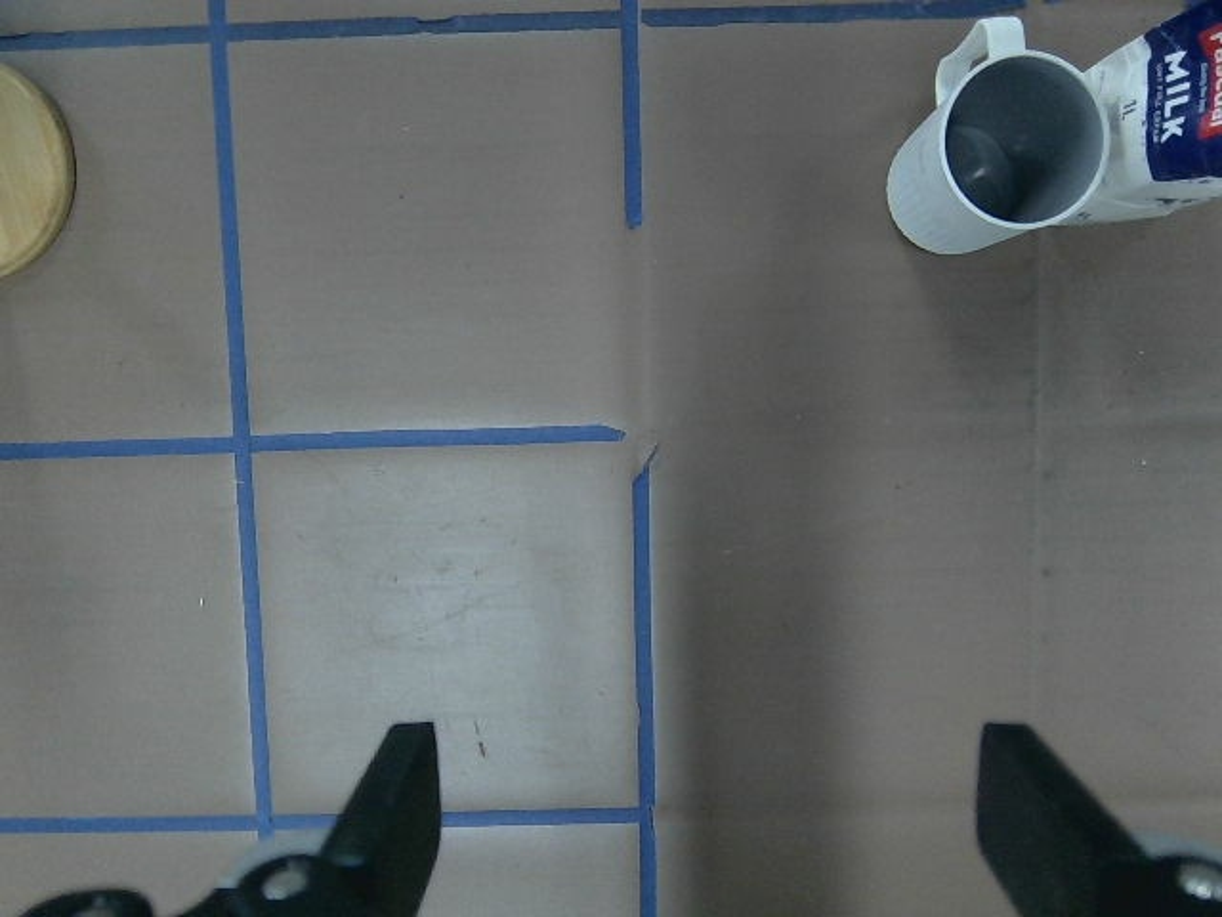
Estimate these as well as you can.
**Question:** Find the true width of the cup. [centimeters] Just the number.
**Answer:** 8.3

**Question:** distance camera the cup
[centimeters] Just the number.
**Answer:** 50.3

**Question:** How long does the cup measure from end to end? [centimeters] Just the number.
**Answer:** 11.8

